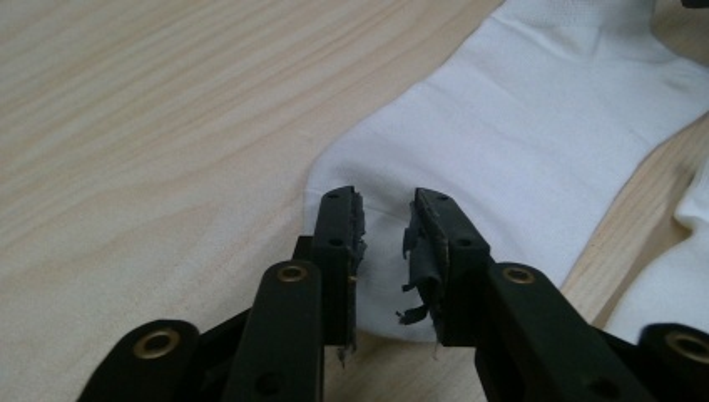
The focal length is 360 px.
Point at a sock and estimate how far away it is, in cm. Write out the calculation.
Pixel: (522, 133)
Edges: (431, 73), (579, 253)
Span in pixels = √((579 - 431)² + (253 - 73)²) = 233 px
Real span ≈ 8.7 cm
Depth = focal length · real span / span in pixels = 360 · 8.7 / 233 = 13.4 cm
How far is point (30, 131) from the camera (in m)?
0.124
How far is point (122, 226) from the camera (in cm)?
11.2
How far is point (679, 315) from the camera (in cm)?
10.9
